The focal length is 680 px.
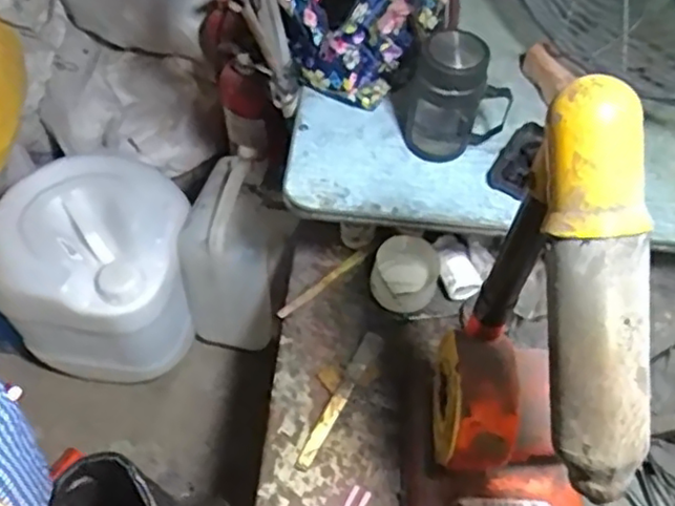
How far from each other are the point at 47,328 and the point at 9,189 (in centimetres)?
23.5

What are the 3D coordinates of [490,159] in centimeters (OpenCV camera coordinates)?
(18.8, -11.5, 83.7)

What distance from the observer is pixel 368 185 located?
0.807 m

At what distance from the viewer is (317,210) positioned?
786 mm

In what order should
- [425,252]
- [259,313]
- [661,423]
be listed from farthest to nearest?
[259,313], [425,252], [661,423]

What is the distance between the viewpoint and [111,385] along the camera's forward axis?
1252 mm

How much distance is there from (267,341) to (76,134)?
1.987 ft

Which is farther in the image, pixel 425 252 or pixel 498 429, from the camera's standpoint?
pixel 425 252

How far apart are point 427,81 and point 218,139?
79.9 cm

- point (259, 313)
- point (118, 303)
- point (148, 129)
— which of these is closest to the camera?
point (118, 303)

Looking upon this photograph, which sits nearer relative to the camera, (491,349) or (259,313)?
(491,349)

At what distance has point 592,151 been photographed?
0.402 meters

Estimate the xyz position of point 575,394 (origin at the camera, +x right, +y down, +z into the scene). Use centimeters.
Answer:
(15.0, 8.9, 42.4)

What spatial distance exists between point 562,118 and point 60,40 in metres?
1.372

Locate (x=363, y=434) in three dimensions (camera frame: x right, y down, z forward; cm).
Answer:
(3.2, 22.2, 82.9)

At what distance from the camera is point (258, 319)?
1236mm

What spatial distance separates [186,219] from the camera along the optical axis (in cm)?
111.3

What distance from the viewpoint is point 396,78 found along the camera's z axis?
870 mm

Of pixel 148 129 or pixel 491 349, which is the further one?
pixel 148 129

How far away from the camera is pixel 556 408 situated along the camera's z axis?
441 mm

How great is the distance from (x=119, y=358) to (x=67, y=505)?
81.3 cm

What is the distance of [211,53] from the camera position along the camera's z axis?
134.2cm

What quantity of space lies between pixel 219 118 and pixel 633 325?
46.30 inches
